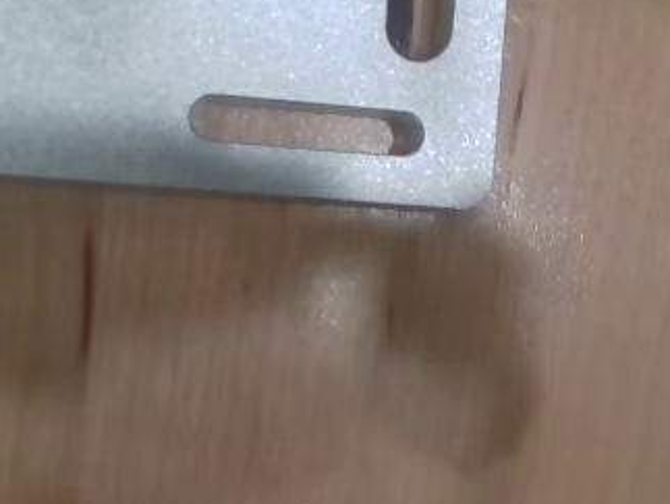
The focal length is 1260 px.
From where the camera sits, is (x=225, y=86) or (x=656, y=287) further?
(x=656, y=287)

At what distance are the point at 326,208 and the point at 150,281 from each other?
0.03m

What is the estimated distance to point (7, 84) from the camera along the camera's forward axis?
15.9cm

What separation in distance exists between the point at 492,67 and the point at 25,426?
7.9cm

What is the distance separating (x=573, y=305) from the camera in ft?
0.60

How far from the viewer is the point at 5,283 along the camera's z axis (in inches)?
6.42

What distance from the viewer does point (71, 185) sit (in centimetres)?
16.5

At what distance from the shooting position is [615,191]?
18.4cm

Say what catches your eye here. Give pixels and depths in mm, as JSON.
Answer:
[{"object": "slotted metal plate", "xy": [48, 69], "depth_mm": 160}]

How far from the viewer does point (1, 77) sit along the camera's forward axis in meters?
0.16

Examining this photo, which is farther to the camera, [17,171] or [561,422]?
[561,422]

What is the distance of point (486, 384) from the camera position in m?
0.18

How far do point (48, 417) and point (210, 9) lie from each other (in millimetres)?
57

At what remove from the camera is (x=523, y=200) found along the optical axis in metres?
0.18

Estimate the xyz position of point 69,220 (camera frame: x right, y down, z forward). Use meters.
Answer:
(-0.035, -0.004, 0.165)

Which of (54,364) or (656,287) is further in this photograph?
(656,287)

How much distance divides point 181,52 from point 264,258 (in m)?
0.03

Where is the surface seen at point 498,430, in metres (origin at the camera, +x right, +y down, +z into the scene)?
(0.023, 0.025, 0.180)
